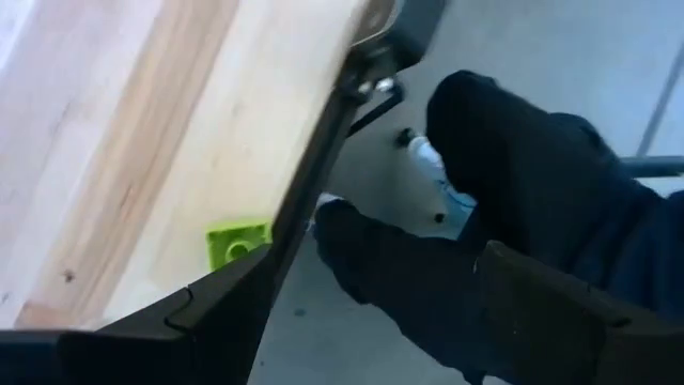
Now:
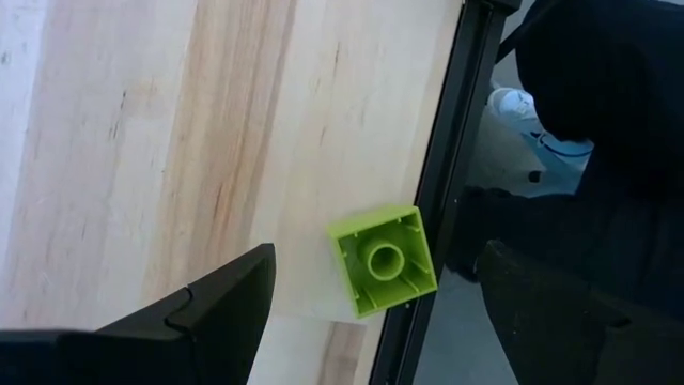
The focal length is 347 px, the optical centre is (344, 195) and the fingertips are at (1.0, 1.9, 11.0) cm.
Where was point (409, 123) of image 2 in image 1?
[279, 165]
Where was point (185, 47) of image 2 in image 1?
[125, 78]
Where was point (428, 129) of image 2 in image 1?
[292, 172]
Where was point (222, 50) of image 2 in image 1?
[152, 87]
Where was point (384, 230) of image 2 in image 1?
[242, 233]
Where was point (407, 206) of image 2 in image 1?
[265, 219]
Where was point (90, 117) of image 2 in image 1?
[36, 116]
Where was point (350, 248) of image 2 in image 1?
[219, 243]
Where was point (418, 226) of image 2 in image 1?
[265, 233]
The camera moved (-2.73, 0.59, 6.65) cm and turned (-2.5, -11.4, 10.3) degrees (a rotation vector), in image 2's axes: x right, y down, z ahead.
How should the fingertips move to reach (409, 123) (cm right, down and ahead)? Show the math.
In image 1: (279, 165)
Lens distortion: small
With the camera's turn undone = (279, 165) rotated by (2.5, 11.4, -10.3) degrees = (343, 156)
Disparity in x = 343 - 409 = -66 px
Pixels from centre = 343 - 344 = -1 px
Depth = (focal length * move right - pixels from centre * move ahead) / disparity = (347 * (-2.73) - (-1) * 6.65) / (-66) = (-947.31 - (-6.65)) / (-66) = -940.66 / (-66) = 14.3 cm
Right of the camera = (x - centre x) * depth / focal length = (409 - 344) * 14.3 / 347 = 2.7 cm
Down from the camera = (y - centre y) * depth / focal length = (123 - 195) * 14.3 / 347 = -3.0 cm
From the fingertips = (right, down, depth) - fingertips = (2.7, -3.0, 14.3) - (1.0, 1.9, 11.0) = (1.7, -4.9, 3.3) cm
Would the fingertips close on that exact spot? no
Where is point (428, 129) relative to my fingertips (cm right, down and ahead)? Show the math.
In image 1: (292, 172)
Lens distortion: small
With the camera's turn undone = (292, 172) rotated by (2.5, 11.4, -10.3) degrees = (356, 161)
Disparity in x = 356 - 428 = -72 px
Pixels from centre = 356 - 344 = 12 px
Depth = (focal length * move right - pixels from centre * move ahead) / disparity = (347 * (-2.73) - 12 * 6.65) / (-72) = (-947.31 - 79.8) / (-72) = -1027.11 / (-72) = 14.3 cm
Right of the camera = (x - centre x) * depth / focal length = (428 - 344) * 14.3 / 347 = 3.5 cm
Down from the camera = (y - centre y) * depth / focal length = (129 - 195) * 14.3 / 347 = -2.7 cm
From the fingertips = (right, down, depth) - fingertips = (3.5, -2.7, 14.3) - (1.0, 1.9, 11.0) = (2.5, -4.6, 3.3) cm
Would the fingertips close on that exact spot? no
